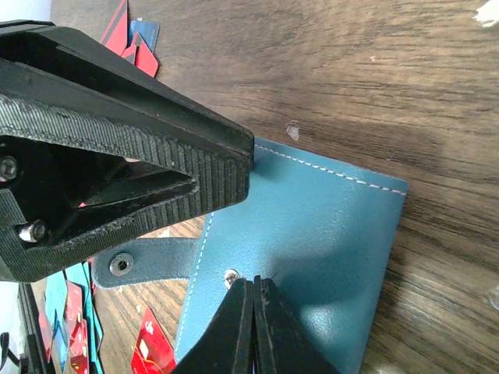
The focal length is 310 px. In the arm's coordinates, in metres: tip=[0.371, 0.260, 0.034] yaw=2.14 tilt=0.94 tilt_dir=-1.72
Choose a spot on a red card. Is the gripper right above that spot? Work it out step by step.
Red card: pixel (153, 358)
Spot straight below the gripper: (295, 287)
Offset right in the picture ≈ -0.113 m
Offset up in the picture ≈ -0.060 m
Picture right, in the arm's axes = (cos(yaw), sin(yaw)) = (cos(2.14), sin(2.14)) = (-0.539, 0.842)
Picture up, in the arm's axes = (-sin(yaw), cos(yaw)) = (-0.842, -0.539)
Move = offset right · picture right + offset up · picture up = -0.113 · (-0.539, 0.842) + (-0.060) · (-0.842, -0.539) = (0.111, -0.063) m
New position = tip + move = (0.371, 0.260) + (0.111, -0.063) = (0.482, 0.197) m
Length of the move = √(0.111² + (-0.063)²) = 0.128 m
Lined up (within 0.02 m)? 0.128 ≥ 0.02, so no
